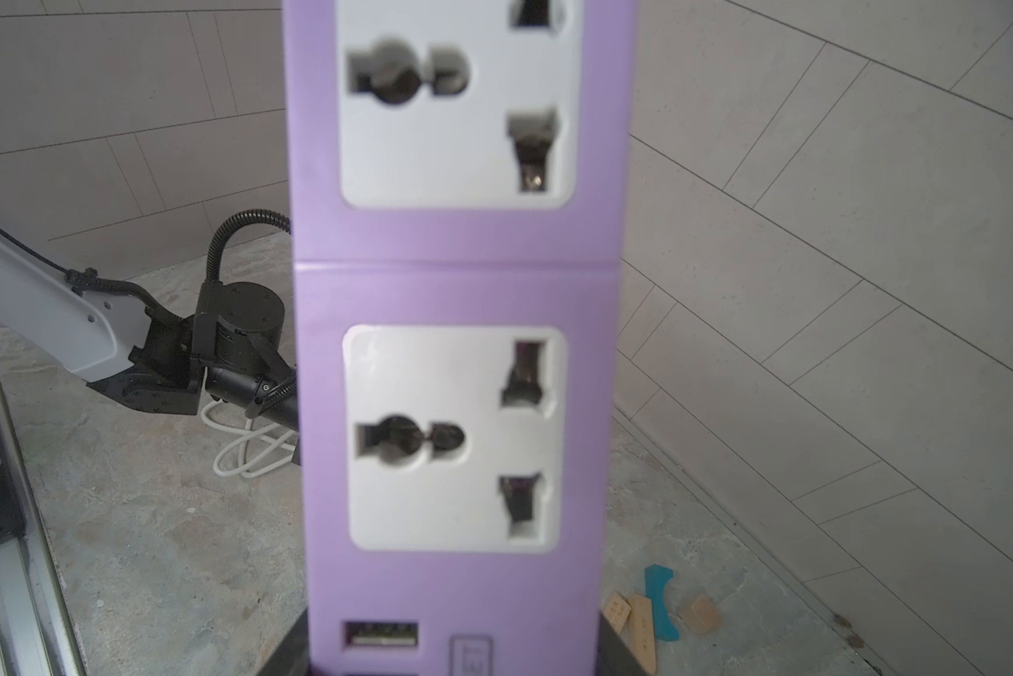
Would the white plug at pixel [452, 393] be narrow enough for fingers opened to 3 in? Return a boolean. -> true
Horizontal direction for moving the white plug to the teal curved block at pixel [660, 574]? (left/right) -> right
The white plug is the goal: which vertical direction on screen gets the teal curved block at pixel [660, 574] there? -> up
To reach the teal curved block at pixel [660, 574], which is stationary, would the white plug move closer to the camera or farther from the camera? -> farther
